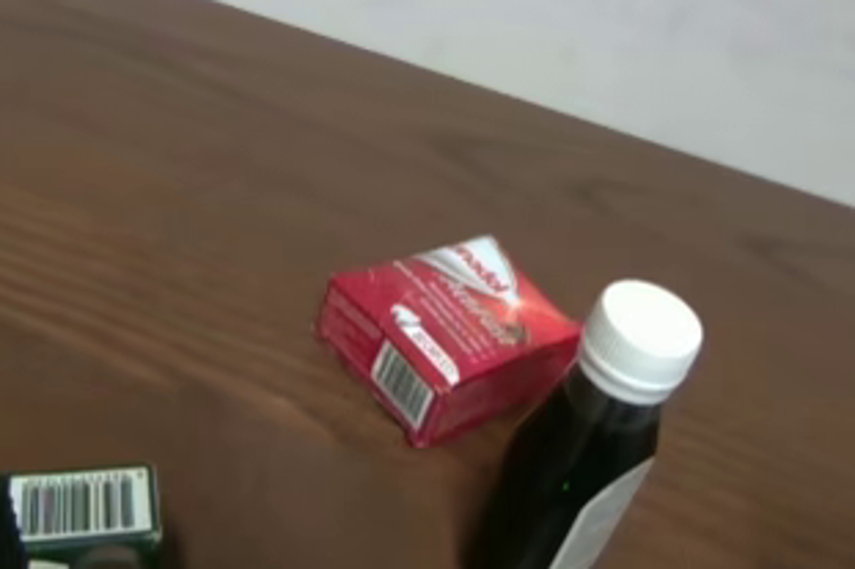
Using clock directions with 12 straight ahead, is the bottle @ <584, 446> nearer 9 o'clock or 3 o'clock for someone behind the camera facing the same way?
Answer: 3 o'clock
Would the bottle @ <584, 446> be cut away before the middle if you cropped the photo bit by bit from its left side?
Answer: No
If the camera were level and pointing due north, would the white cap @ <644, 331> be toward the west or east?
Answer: East
